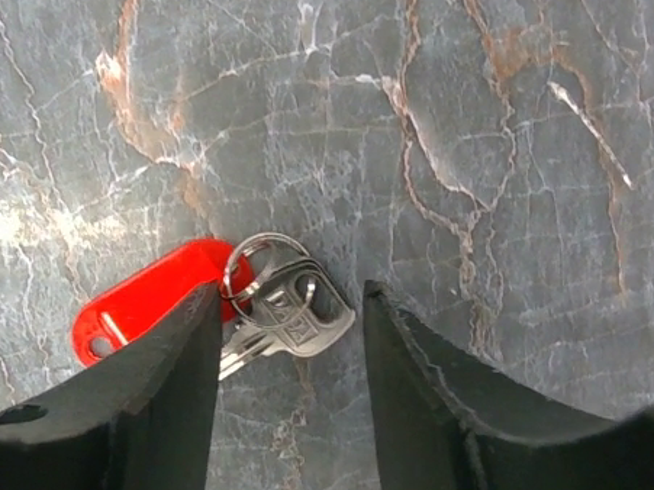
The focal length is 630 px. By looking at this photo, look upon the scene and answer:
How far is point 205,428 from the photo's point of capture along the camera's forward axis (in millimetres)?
115

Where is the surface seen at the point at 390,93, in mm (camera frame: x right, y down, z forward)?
(15, -36, 148)

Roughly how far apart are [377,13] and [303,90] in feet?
0.080

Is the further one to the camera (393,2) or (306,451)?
(306,451)

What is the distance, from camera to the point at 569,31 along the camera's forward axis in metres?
0.147

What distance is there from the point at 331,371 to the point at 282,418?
0.060 feet

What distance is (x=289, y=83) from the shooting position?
0.145 m

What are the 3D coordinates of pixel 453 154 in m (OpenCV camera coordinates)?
(0.030, -0.022, 0.152)

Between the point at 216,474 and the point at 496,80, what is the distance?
124 mm

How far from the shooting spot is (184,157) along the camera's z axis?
0.147 meters

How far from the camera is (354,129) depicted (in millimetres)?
149

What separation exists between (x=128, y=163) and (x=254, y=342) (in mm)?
53

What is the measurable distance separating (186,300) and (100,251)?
0.112 feet

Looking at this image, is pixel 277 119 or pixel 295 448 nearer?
pixel 277 119

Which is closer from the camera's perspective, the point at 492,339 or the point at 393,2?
the point at 393,2

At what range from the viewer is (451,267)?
159mm

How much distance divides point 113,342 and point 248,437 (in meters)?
0.044

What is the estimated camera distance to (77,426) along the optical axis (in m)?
0.068

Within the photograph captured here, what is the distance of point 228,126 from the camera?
5.77 inches

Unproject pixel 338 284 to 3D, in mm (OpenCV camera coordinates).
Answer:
(3, 10, 158)

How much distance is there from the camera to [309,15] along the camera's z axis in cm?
14.2
